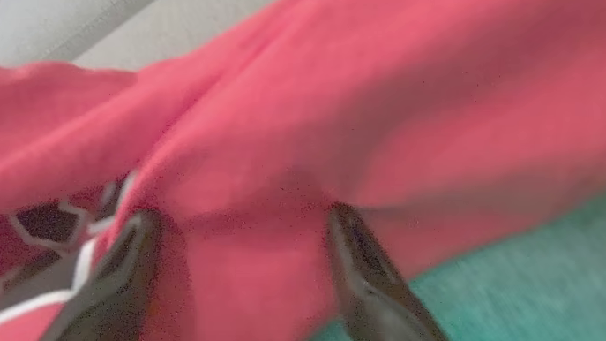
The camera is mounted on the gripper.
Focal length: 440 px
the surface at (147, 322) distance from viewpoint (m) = 0.09
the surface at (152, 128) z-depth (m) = 0.10
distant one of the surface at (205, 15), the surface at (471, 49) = surface at (205, 15)
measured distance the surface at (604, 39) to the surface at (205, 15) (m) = 0.18
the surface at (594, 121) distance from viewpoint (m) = 0.09
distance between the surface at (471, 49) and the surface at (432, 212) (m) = 0.04
